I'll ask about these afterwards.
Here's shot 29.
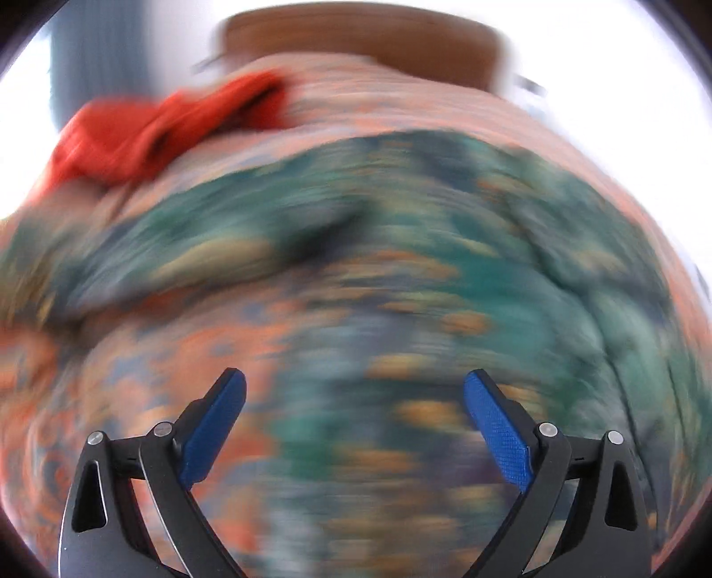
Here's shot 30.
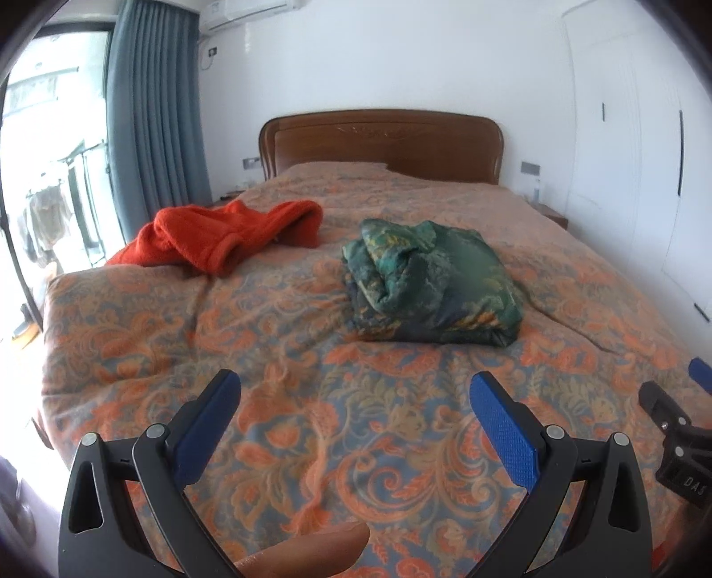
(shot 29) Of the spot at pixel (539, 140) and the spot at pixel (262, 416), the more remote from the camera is the spot at pixel (539, 140).
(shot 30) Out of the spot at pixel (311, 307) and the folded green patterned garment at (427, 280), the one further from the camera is the spot at pixel (311, 307).
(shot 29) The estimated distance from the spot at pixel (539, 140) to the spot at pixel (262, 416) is 100.4 cm.
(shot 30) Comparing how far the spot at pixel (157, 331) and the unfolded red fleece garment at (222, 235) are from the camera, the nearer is the spot at pixel (157, 331).
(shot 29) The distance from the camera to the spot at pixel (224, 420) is 8.1 cm.
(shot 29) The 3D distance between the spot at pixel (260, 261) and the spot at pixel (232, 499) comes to 19.5 cm.
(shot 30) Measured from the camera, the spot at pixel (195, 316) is 41.4 cm away.
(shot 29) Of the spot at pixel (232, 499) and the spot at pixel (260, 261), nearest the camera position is the spot at pixel (232, 499).
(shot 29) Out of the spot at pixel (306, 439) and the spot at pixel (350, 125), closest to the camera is the spot at pixel (306, 439).
